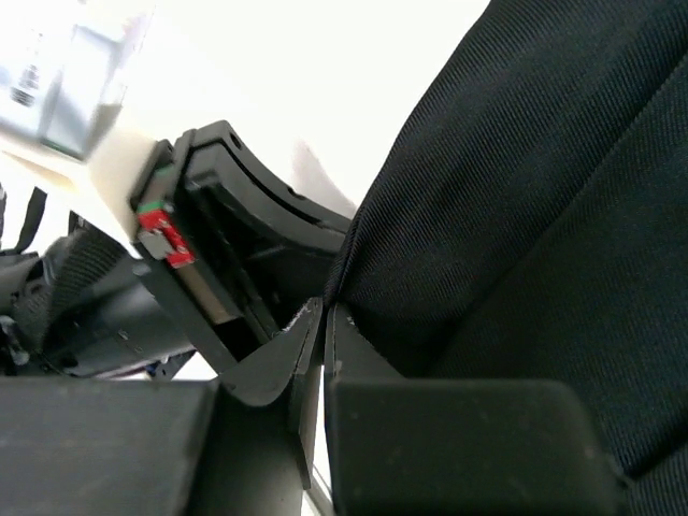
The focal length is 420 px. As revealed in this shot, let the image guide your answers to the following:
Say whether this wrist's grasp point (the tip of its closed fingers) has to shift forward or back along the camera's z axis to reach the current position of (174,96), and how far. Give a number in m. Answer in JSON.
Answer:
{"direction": "forward", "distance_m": 0.148}

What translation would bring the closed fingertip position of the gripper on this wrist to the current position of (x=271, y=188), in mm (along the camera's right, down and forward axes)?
(-21, -45, 9)

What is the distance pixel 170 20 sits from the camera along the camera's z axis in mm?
283

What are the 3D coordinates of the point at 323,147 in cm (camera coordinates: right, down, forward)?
(-1.2, -6.4, 23.0)

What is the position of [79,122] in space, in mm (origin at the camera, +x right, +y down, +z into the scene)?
(-67, -36, 104)

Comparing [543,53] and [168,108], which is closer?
[543,53]

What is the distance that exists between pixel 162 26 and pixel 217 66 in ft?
0.213

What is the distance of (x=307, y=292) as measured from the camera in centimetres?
17.3

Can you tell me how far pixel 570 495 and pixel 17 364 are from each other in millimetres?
194

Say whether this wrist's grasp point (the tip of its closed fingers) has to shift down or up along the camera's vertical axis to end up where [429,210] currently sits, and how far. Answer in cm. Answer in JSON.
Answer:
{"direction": "up", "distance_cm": 3.4}

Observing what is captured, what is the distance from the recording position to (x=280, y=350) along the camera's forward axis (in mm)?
96

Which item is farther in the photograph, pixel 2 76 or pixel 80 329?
pixel 80 329

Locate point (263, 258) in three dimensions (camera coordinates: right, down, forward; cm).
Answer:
(-3.0, -0.2, 15.5)

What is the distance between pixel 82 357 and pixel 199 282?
0.232 ft

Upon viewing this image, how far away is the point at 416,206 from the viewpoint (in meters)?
0.133

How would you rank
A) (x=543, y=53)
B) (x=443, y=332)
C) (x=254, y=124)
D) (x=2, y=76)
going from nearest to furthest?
(x=2, y=76) < (x=543, y=53) < (x=443, y=332) < (x=254, y=124)

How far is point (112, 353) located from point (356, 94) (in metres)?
0.162

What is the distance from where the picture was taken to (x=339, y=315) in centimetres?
12.7

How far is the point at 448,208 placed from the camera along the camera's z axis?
13.5 cm

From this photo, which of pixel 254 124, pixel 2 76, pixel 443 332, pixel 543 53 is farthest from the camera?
pixel 254 124

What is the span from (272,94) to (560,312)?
0.193m

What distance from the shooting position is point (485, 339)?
0.483ft

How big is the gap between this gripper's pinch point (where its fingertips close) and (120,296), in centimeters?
7.7

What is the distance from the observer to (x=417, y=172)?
130 millimetres

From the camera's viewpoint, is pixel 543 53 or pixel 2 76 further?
pixel 543 53

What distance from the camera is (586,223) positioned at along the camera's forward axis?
0.441ft

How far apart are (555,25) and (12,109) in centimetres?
14.7
